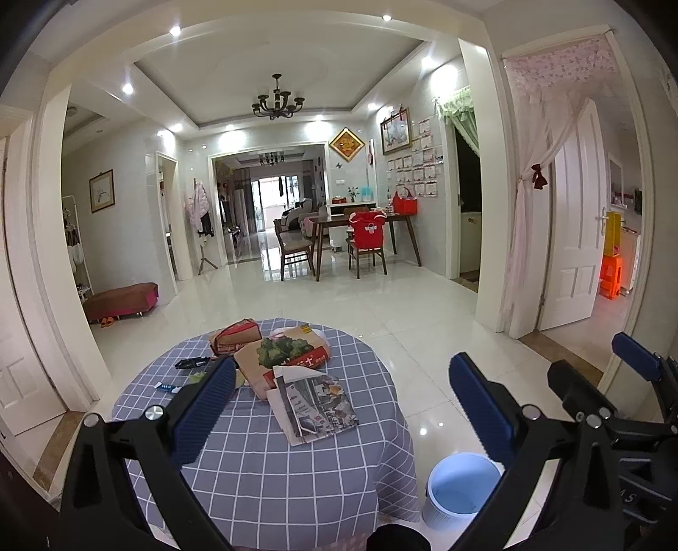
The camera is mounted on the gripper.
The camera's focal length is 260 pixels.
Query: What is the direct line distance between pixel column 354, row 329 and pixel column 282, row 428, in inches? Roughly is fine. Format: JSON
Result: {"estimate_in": 67}
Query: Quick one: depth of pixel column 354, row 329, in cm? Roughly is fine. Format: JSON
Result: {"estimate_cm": 201}
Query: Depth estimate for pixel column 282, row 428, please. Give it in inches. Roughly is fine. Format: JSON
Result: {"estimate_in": 12}
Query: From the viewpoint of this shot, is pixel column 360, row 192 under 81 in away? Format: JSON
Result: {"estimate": false}
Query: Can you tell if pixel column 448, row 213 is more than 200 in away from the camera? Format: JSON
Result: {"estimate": false}
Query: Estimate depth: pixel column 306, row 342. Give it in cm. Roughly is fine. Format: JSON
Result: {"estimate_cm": 48}
